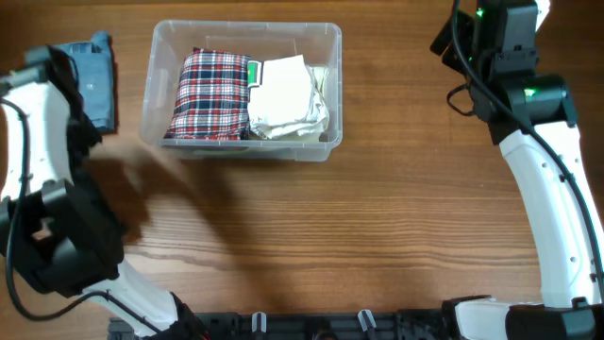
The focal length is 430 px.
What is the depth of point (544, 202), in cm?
42.5
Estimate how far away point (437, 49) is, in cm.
63.7
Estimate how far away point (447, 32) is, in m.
0.615
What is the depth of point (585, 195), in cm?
41.7
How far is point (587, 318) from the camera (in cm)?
38.1
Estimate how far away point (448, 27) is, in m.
0.612
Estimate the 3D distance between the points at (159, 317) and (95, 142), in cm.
31.6
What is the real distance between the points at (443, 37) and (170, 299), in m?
0.574
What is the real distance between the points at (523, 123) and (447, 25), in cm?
23.6
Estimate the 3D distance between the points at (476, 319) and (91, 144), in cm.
67.0
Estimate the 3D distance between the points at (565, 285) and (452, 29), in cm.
37.4
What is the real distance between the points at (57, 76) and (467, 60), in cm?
54.9
